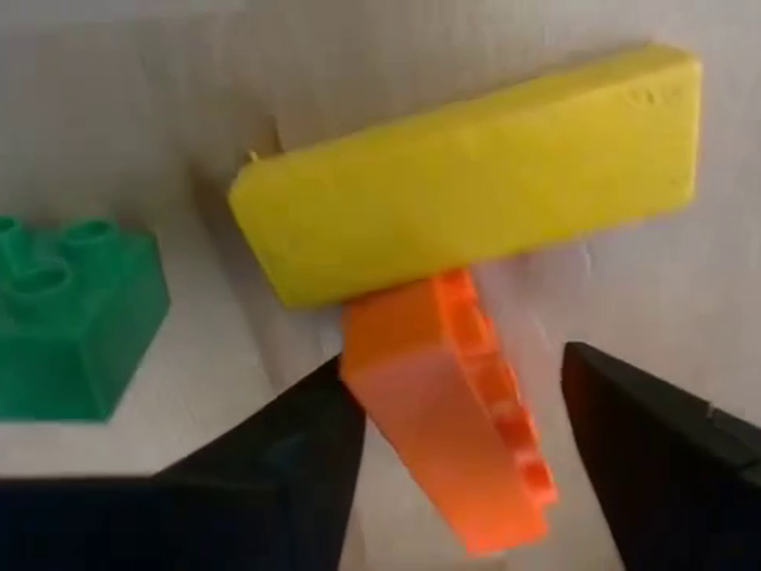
[request] As a shutter curtain closes across the frame starting from the right, which is hidden last, the orange brick at pixel [444, 395] or the green brick at pixel [18, 318]?
[reply] The green brick.
[request] If x were measured leftward from the right edge, which of the green brick at pixel [18, 318] and the image centre would have the higher x, the object or the centre?
[reply] The object.
